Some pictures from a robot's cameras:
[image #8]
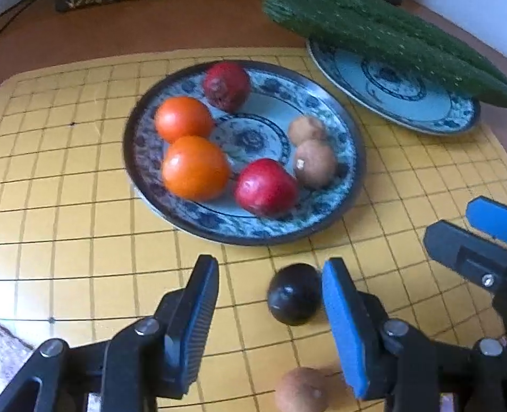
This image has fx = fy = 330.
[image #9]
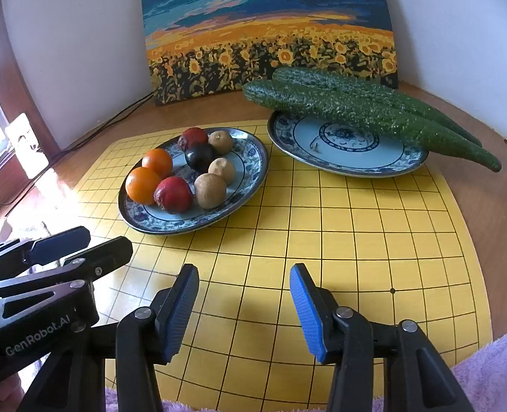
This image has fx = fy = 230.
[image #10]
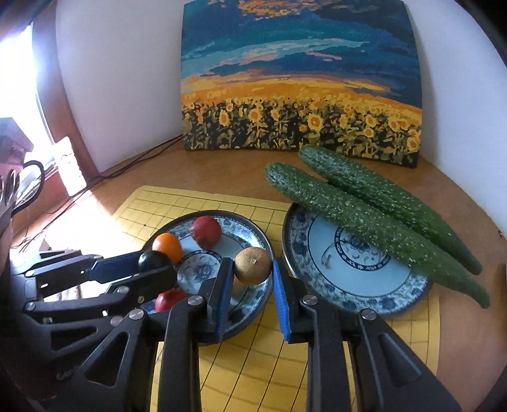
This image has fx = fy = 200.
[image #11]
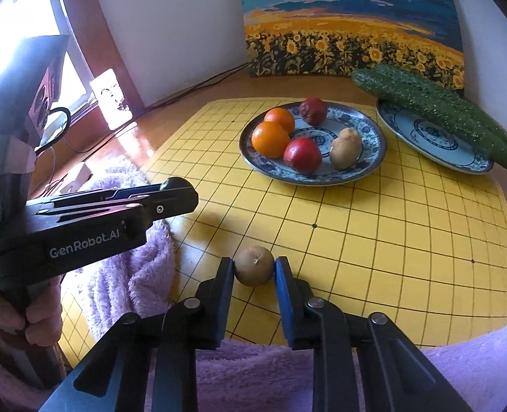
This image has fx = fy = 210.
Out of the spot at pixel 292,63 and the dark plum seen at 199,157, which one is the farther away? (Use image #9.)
spot at pixel 292,63
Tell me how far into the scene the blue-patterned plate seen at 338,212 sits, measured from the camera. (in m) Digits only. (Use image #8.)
0.169
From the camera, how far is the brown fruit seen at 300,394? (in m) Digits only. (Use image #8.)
0.114
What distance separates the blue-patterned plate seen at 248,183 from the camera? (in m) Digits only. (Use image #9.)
0.189
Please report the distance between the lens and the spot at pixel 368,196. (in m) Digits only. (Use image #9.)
0.170
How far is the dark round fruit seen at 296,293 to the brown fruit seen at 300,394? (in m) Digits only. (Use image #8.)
0.044
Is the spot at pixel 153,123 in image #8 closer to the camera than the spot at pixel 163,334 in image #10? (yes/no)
no
